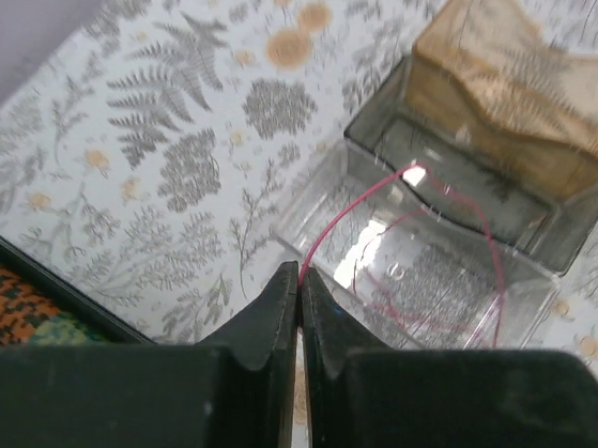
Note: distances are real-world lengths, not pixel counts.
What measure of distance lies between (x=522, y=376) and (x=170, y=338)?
1.019 ft

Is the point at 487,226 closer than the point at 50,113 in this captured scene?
Yes

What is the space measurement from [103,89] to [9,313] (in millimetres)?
206

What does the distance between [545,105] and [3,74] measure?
0.45 m

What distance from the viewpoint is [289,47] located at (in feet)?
1.23

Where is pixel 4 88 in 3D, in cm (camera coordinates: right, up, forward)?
(-26.8, 12.4, 38.1)

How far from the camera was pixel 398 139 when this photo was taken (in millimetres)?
341

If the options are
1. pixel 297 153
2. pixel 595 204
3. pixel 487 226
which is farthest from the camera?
pixel 297 153

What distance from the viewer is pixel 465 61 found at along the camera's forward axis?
0.940 ft

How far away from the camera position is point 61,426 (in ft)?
0.10

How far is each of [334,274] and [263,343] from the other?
0.792 feet

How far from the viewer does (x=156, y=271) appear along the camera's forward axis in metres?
0.33

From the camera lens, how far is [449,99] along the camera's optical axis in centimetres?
30.4

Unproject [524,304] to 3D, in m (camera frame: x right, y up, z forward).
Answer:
(0.164, -0.058, 0.301)

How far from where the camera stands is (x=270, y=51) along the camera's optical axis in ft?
1.23

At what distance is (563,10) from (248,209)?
1.076 feet

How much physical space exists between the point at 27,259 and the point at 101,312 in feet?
0.24

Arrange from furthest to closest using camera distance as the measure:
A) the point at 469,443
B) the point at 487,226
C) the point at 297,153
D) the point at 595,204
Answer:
the point at 297,153
the point at 487,226
the point at 595,204
the point at 469,443

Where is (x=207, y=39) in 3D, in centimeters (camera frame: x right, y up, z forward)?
(-8.4, 16.9, 38.2)

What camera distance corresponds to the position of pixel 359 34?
1.221 ft

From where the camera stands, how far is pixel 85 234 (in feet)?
1.11

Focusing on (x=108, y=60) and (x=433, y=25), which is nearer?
(x=433, y=25)
